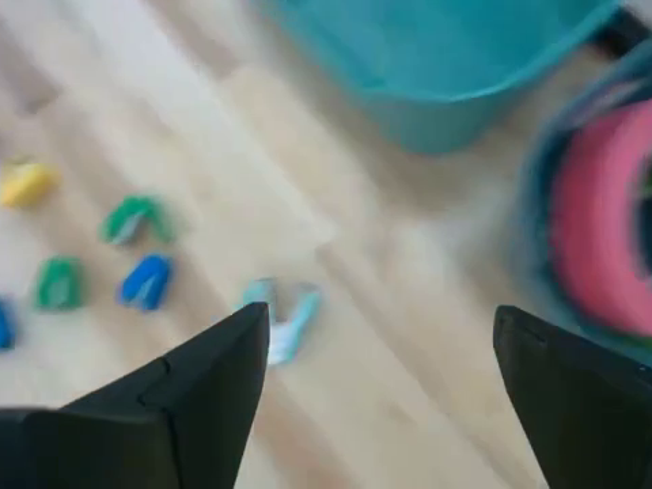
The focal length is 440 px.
What's the camera's distance to the pink-red tape roll at x=647, y=219? [millimetres] Return JSON.
=> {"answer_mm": 249}
In this image, is point x=458, y=170 over 120 mm away from the camera? Return JSON.
=> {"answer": true}
the depth at point x=584, y=226? [millimetres] Return JSON.
=> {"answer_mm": 198}
What's farther from the viewpoint: point x=431, y=59 or point x=621, y=185? Return JSON.
=> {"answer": "point x=431, y=59"}
From this vantage point, how far off is point x=131, y=200? [millimetres] Return JSON.
=> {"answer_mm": 318}
Give me the depth of point x=281, y=381. [millimetres] Return JSON.
=> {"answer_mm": 295}
